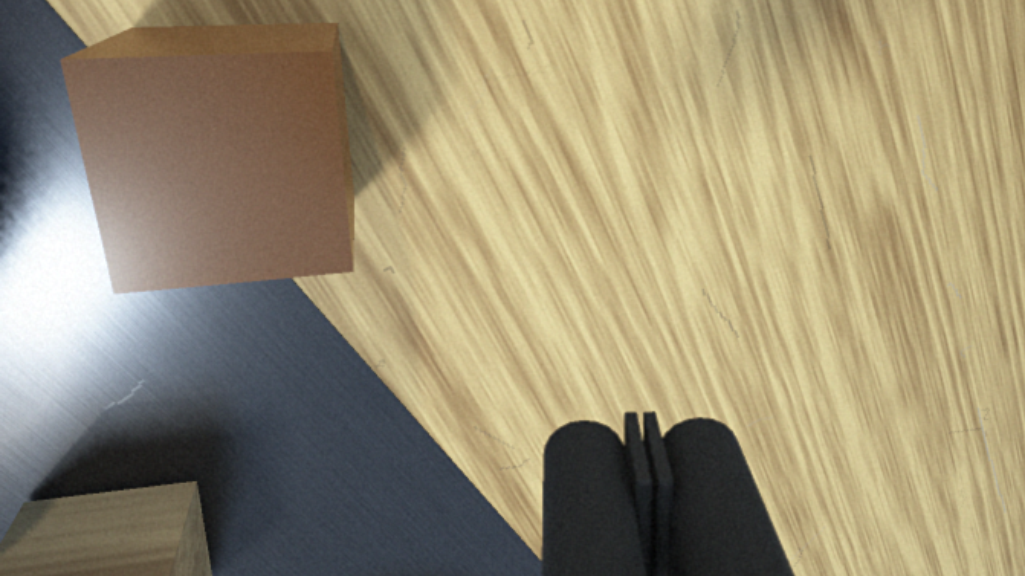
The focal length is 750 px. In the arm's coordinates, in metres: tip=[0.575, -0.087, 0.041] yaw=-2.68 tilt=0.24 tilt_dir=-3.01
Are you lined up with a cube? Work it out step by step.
Cube: pixel (216, 153)
Going straight down, the gripper lands at: (517, 239)
Offset right in the picture ≈ -0.052 m
Offset up in the picture ≈ 0.035 m
Picture right, in the arm's axes = (cos(yaw), sin(yaw)) = (cos(-2.68), sin(-2.68)) = (-0.895, -0.445)
Picture up, in the arm's axes = (-sin(yaw), cos(yaw)) = (0.445, -0.895)
Move = offset right × picture right + offset up × picture up = -0.052 × (-0.895, -0.445) + 0.035 × (0.445, -0.895) = (0.062, -0.008) m
New position = tip + move = (0.575, -0.087) + (0.062, -0.008) = (0.637, -0.095) m
Distance to move = √(0.062² + (-0.008)²) = 0.063 m
Lined up (within 0.02 m)? 0.063 ≥ 0.02, so no
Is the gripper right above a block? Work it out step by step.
Block: pixel (107, 559)
Going straight down, the gripper lands at: (517, 239)
Offset right in the picture ≈ -0.088 m
Offset up in the picture ≈ -0.049 m
Picture right, in the arm's axes = (cos(yaw), sin(yaw)) = (cos(-2.68), sin(-2.68)) = (-0.895, -0.445)
Picture up, in the arm's axes = (-sin(yaw), cos(yaw)) = (0.445, -0.895)
Move = offset right × picture right + offset up × picture up = -0.088 × (-0.895, -0.445) + (-0.049) × (0.445, -0.895) = (0.057, 0.083) m
New position = tip + move = (0.575, -0.087) + (0.057, 0.083) = (0.632, -0.004) m
Distance to move = √(0.057² + 0.083²) = 0.101 m
Lined up (within 0.02 m)? 0.101 ≥ 0.02, so no
